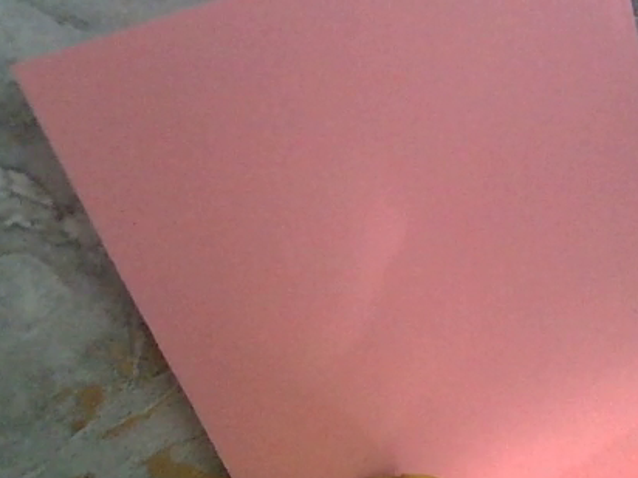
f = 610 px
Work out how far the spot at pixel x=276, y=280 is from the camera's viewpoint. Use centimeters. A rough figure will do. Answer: 8 centimeters.
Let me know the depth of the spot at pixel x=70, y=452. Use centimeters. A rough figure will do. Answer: 7 centimeters.
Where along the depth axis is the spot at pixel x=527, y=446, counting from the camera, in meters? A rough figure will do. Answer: 0.10 meters.
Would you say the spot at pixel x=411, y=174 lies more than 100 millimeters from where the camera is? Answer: No.
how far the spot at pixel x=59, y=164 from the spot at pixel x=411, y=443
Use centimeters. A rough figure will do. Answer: 6 centimeters.
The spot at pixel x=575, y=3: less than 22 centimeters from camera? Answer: Yes.
